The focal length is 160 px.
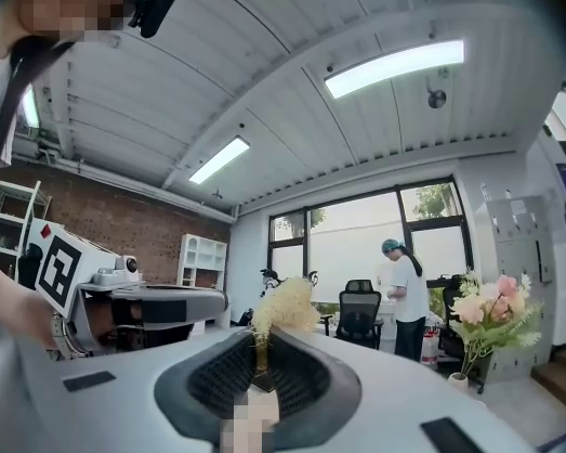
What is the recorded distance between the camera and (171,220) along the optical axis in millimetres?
2889

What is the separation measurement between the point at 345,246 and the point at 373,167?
132.3 cm

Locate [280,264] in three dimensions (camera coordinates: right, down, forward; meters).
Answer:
(-0.039, 0.794, 3.309)

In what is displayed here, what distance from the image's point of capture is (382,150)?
2.152 metres

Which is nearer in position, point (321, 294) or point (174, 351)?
point (174, 351)

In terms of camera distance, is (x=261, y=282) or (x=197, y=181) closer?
(x=197, y=181)

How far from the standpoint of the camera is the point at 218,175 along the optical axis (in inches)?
107.88

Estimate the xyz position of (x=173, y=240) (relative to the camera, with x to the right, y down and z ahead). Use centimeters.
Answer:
(-218.3, 22.9, 284.0)

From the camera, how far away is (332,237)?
286.6cm

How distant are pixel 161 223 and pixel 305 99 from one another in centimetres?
313.3

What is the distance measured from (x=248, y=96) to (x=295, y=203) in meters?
2.104

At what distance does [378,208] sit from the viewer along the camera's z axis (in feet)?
8.391

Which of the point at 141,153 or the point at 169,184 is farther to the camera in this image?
the point at 169,184

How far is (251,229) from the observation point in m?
3.621

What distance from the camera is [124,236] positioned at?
2.094 meters

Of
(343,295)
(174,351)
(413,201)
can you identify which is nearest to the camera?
(174,351)

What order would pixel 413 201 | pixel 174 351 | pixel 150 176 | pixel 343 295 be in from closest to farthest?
pixel 174 351 → pixel 343 295 → pixel 413 201 → pixel 150 176

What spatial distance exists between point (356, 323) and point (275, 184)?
2.629m

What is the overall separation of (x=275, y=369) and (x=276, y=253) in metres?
3.407

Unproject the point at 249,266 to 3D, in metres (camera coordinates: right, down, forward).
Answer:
(-0.706, 0.833, 3.318)

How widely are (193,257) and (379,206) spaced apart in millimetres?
3515

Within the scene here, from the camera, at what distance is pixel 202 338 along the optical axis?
7.2cm

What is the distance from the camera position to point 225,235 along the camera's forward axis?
153.82 inches
